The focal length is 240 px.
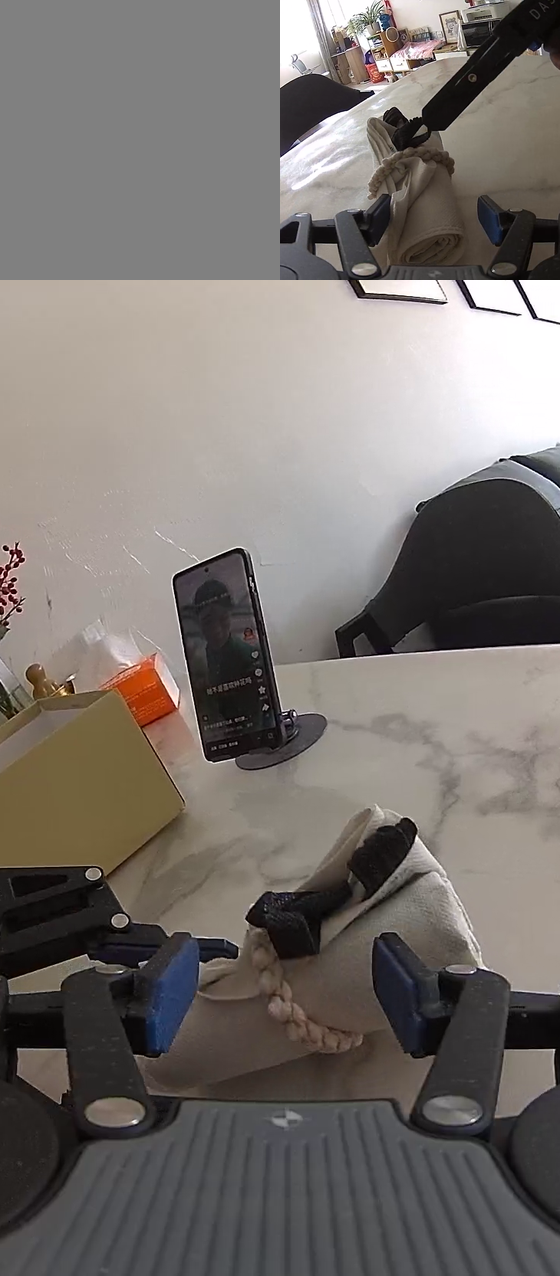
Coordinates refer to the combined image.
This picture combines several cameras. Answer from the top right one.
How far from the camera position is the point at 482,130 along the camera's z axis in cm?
27.3

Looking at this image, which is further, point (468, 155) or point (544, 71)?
point (544, 71)

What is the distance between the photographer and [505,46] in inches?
4.82

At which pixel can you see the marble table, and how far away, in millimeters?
[536,146], 216 millimeters

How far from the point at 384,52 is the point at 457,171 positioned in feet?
11.469

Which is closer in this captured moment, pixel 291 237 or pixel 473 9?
pixel 291 237

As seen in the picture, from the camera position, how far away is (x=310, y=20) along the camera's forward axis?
4.264 metres

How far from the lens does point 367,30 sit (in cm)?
340.0

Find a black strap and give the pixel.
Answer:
(402, 127)

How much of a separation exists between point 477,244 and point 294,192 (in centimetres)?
24.8

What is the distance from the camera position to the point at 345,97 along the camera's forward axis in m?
1.114

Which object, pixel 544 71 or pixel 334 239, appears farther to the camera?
pixel 544 71

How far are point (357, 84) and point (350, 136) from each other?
4411 millimetres

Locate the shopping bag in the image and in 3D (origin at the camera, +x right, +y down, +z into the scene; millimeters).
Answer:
(431, 210), at (6, 39, 128)

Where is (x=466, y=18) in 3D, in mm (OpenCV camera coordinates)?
(445, -1204, 2119)

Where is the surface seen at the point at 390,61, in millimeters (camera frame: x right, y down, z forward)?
(-438, -1159, 3373)

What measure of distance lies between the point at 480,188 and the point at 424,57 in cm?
285.0

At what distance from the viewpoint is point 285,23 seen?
396.0cm

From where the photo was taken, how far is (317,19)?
14.079 ft

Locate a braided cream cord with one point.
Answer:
(427, 154)

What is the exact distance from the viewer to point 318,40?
4.464 meters
